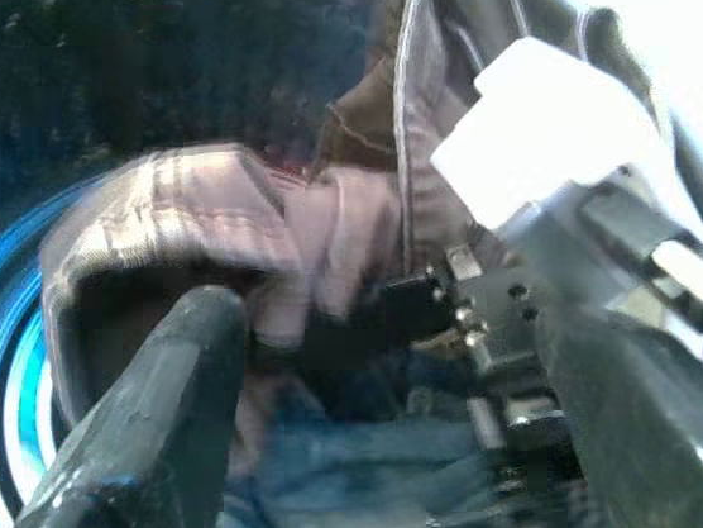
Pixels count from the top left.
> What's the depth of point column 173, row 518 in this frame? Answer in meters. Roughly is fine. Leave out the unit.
0.06
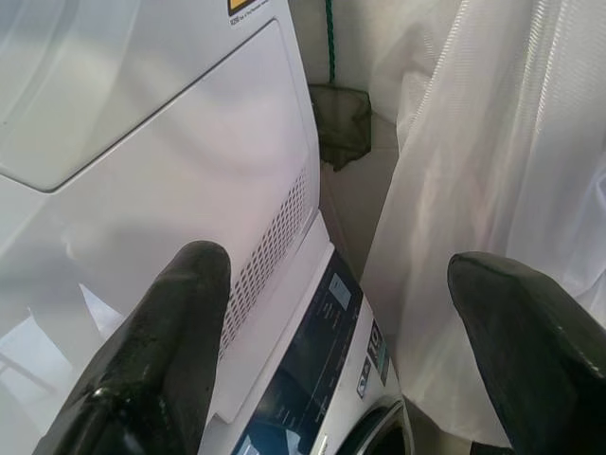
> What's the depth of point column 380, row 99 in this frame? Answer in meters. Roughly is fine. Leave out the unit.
0.41
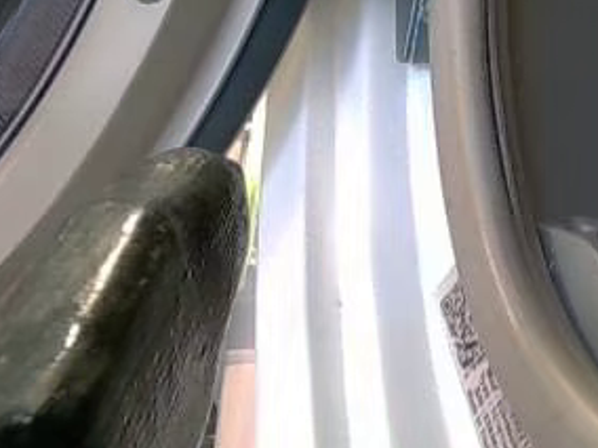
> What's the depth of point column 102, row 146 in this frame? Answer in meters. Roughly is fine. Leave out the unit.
0.22
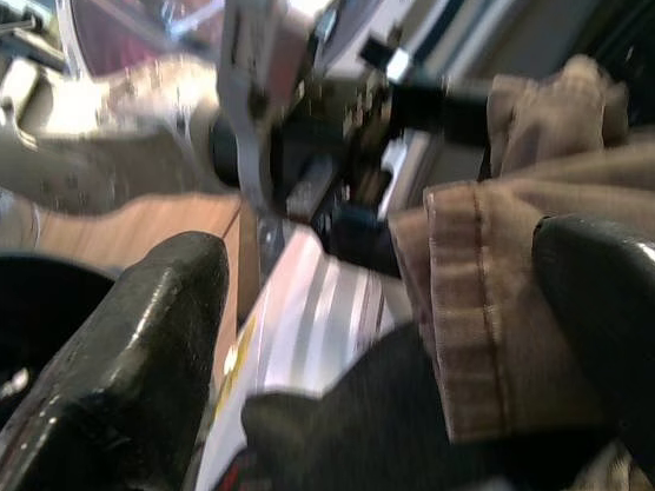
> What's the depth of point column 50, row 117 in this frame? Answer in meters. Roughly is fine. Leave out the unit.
0.23
